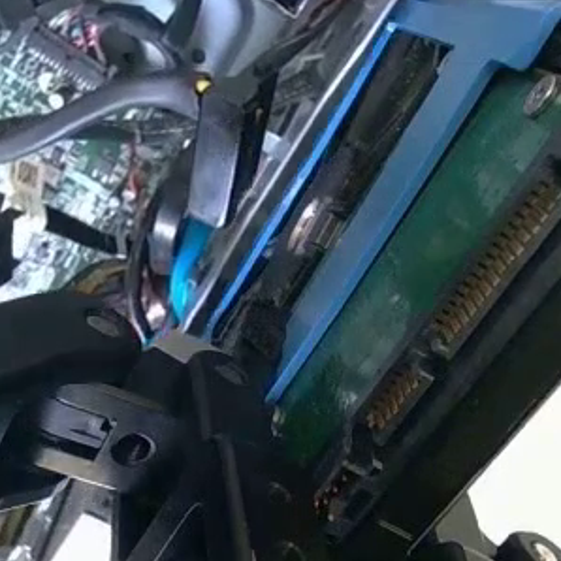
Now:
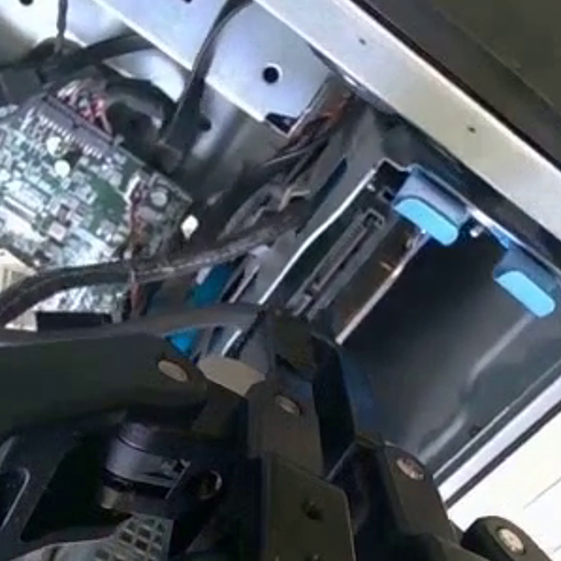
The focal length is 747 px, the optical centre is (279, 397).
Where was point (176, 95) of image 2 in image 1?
[169, 14]
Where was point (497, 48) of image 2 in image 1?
out of view
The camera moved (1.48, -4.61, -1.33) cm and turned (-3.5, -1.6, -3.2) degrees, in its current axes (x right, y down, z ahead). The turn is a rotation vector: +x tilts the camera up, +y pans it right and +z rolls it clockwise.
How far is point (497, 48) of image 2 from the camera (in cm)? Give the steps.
In image 1: out of view, so can't triangulate
Estimated depth: about 14.1 cm
